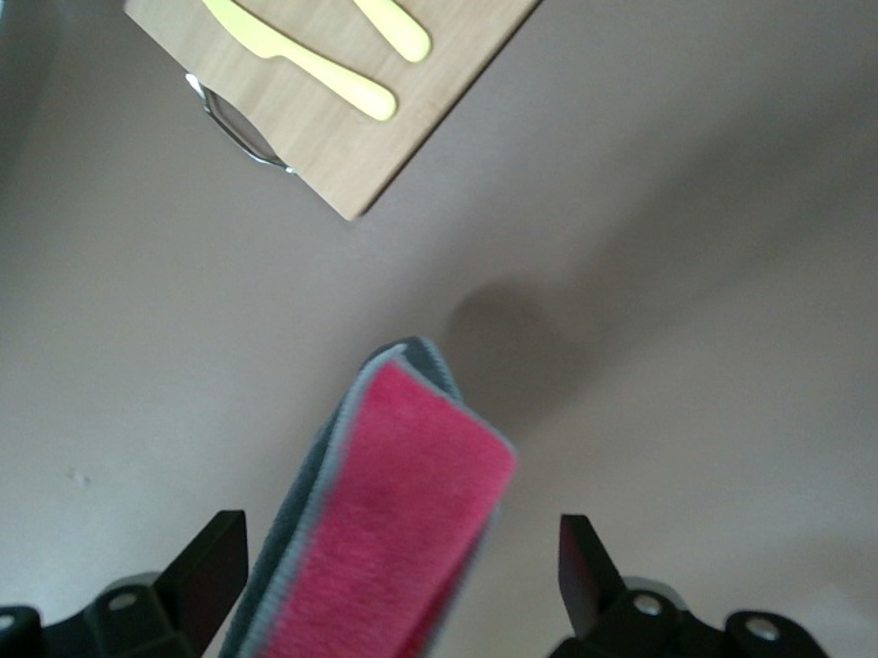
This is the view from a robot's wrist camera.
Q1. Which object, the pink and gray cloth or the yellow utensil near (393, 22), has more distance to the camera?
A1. The yellow utensil.

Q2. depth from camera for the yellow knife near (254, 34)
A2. 38.8 centimeters.

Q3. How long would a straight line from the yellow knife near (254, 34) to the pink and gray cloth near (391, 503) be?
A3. 36.0 centimeters.

